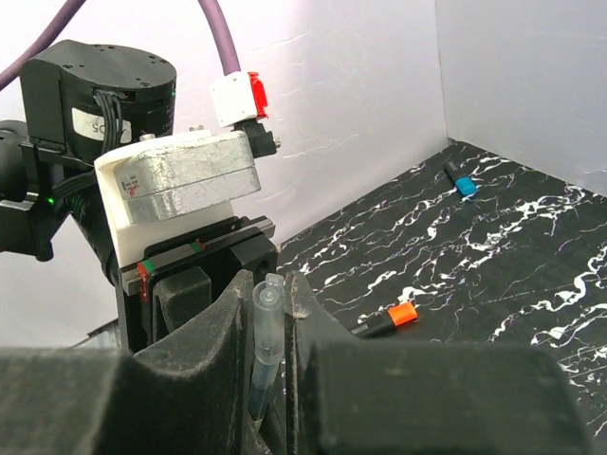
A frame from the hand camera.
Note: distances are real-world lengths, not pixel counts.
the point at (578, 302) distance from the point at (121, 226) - 56.5 cm
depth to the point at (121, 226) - 15.4 cm
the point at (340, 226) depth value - 77.2 cm
